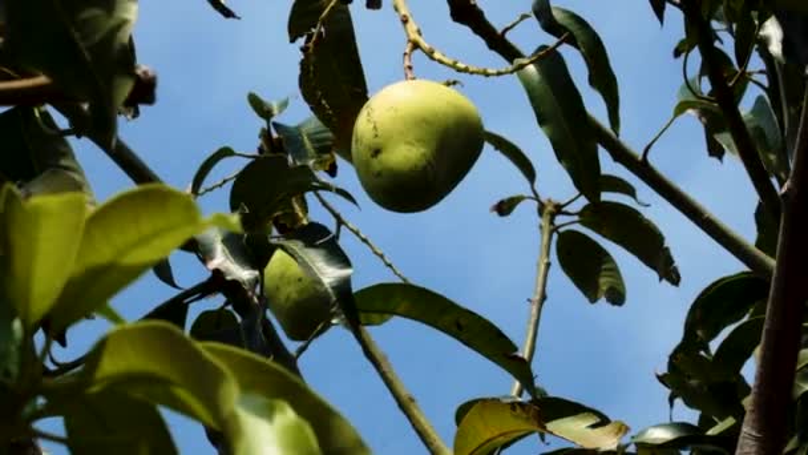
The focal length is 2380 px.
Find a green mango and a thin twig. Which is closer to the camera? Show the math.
Green mango: at (415, 144), depth ~ 166.4 cm
Thin twig: at (538, 288), depth ~ 183.2 cm
Depths: 166.4 < 183.2
Closer to the camera: green mango
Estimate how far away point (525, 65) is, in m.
1.672
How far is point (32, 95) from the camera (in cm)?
111.3
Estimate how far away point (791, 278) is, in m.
1.445
